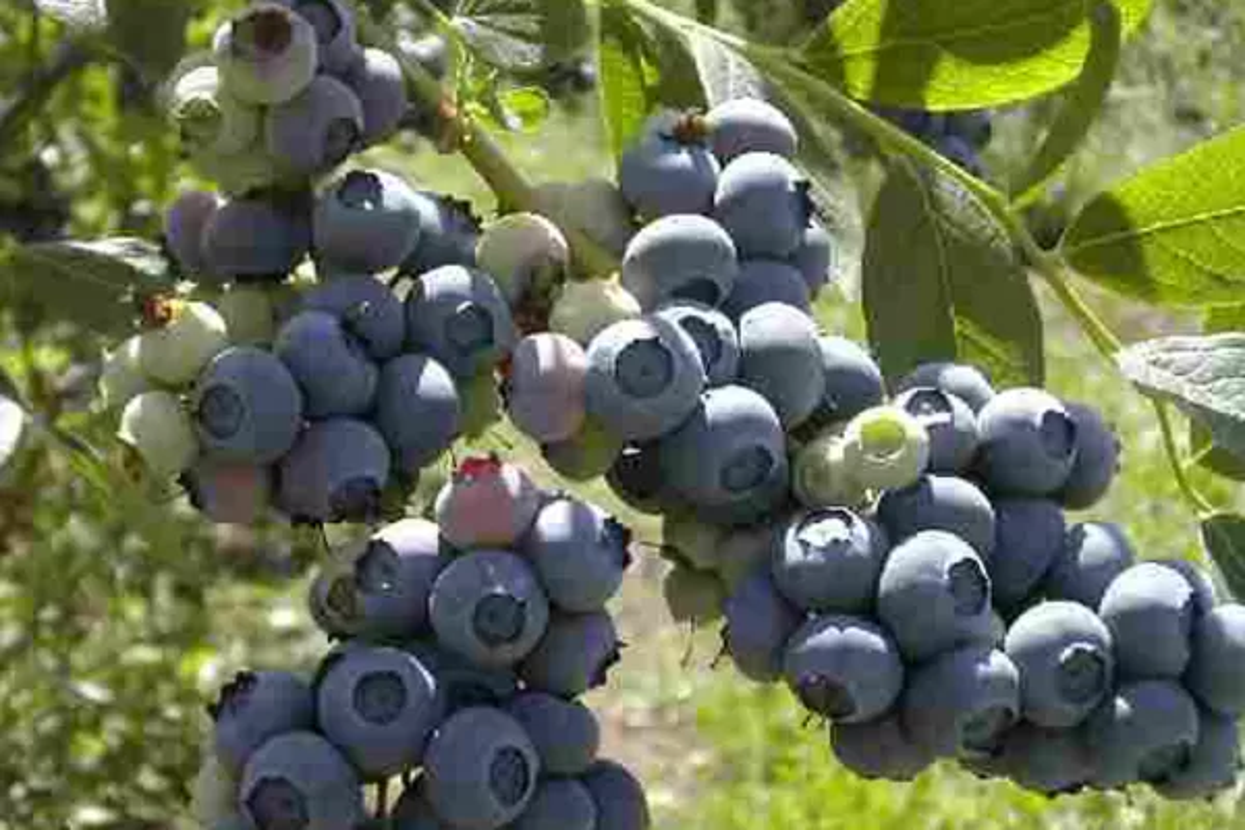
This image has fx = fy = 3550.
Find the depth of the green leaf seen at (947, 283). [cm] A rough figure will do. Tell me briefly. From the viewpoint of this photo, the green leaf seen at (947, 283) is 49 cm away.
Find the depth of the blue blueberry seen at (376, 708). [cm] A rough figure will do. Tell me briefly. From the viewpoint of this photo, the blue blueberry seen at (376, 708) is 40 cm away.
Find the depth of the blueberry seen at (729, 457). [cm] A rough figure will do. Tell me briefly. From the viewpoint of this photo, the blueberry seen at (729, 457) is 41 cm away.
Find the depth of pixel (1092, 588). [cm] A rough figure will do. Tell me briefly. From the viewpoint of this photo, pixel (1092, 588) is 42 cm away.
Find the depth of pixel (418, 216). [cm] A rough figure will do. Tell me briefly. From the viewpoint of this photo, pixel (418, 216) is 43 cm away.
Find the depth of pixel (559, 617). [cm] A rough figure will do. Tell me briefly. From the viewpoint of this photo, pixel (559, 617) is 41 cm away.
